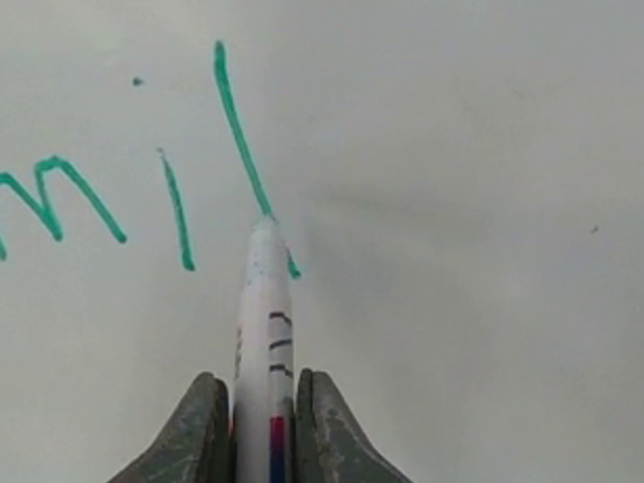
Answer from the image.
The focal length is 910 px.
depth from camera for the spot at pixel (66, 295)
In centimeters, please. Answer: roughly 25.3 centimeters
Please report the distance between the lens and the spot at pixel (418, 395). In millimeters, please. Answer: roughly 245 millimeters
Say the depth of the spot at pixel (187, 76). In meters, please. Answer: roughly 0.211 meters
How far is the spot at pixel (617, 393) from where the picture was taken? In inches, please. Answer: roughly 9.0 inches
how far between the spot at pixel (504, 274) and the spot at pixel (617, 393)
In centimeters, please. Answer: roughly 4.5 centimeters
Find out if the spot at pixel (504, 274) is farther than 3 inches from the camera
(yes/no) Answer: yes
